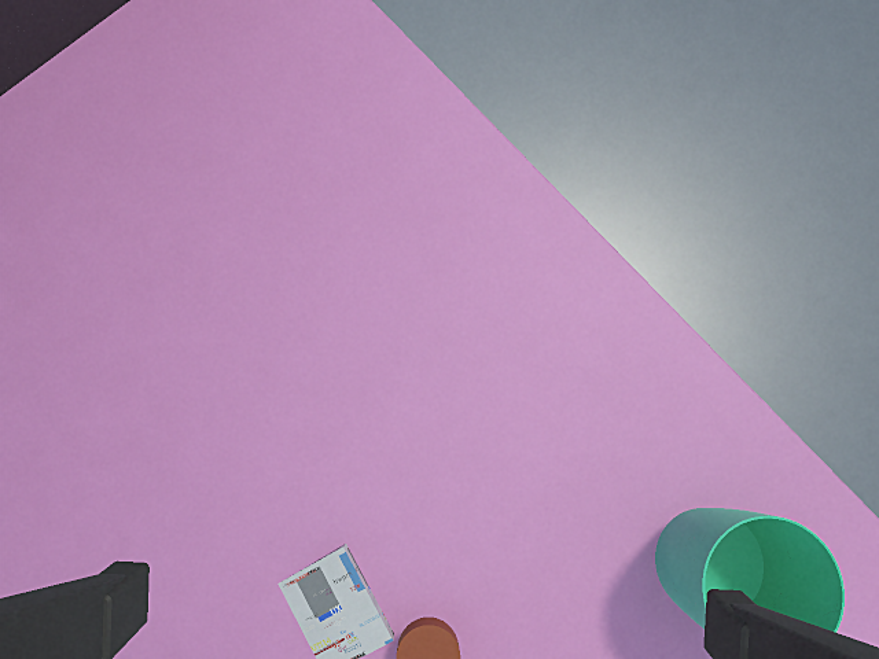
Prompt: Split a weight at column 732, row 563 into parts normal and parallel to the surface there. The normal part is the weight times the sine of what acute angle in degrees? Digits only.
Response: 90

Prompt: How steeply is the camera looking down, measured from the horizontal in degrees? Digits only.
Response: 80

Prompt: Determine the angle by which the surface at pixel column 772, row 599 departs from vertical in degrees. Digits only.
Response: 4

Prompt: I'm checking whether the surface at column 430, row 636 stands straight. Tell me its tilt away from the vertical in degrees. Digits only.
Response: 90

